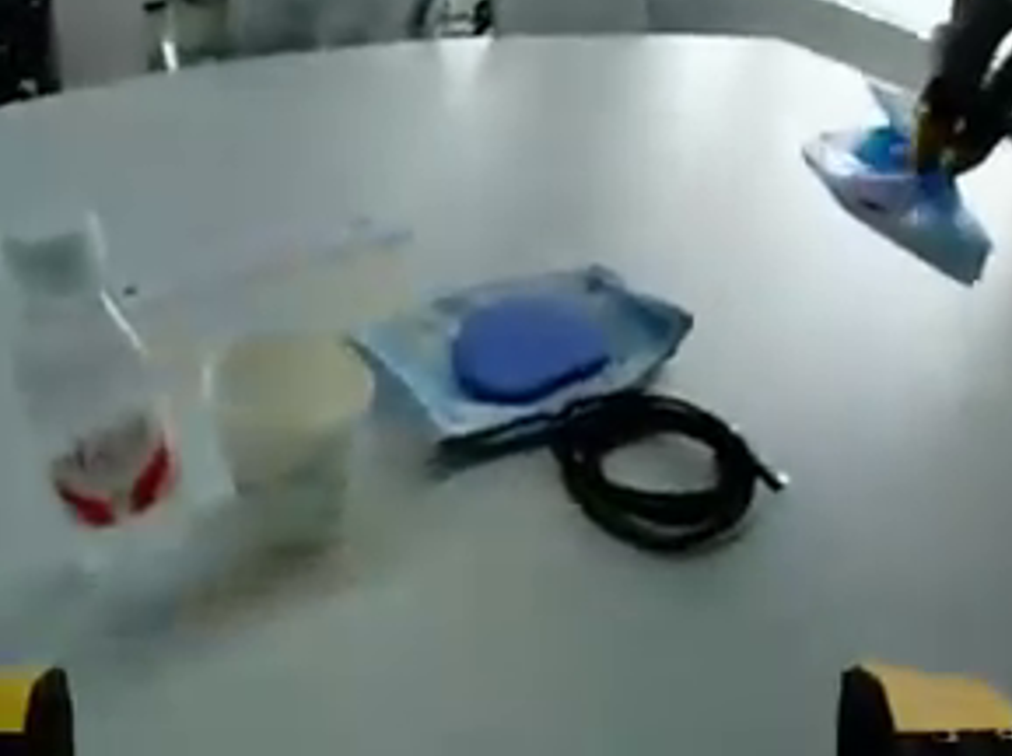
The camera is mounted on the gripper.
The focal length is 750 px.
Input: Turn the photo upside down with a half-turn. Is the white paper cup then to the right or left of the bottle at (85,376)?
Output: Left.
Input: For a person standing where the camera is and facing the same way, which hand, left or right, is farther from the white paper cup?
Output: Right.
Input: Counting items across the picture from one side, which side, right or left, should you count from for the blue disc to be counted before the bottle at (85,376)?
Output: Right.
